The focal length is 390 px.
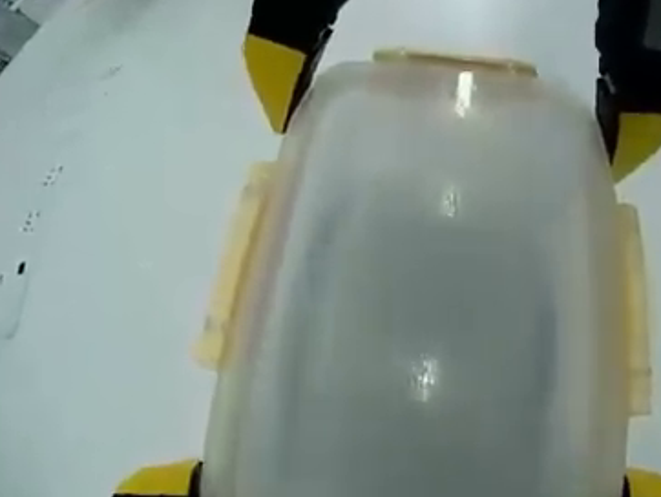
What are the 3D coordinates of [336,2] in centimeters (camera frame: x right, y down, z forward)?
(-0.2, -6.8, 9.2)

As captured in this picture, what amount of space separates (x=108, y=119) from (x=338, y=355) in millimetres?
312

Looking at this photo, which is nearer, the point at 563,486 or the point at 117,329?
the point at 563,486

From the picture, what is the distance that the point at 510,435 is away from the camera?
2.76 inches

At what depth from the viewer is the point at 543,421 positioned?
7.0 centimetres

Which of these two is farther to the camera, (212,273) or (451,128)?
(212,273)

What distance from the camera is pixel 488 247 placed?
0.089 m

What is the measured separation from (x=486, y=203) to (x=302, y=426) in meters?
0.071

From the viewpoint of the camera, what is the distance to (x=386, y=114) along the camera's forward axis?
0.112m

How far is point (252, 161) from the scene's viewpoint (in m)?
0.219

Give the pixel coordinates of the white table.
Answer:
(72, 260)

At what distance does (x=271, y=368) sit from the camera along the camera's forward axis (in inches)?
3.47

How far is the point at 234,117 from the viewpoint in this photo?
0.790ft

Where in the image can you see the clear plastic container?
(419, 333)

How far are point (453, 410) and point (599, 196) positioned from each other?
7.4 cm

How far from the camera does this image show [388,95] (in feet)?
0.379

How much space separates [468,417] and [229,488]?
60 millimetres

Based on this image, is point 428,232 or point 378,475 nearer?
point 378,475

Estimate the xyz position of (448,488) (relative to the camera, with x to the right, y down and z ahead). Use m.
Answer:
(0.023, 0.051, 0.068)
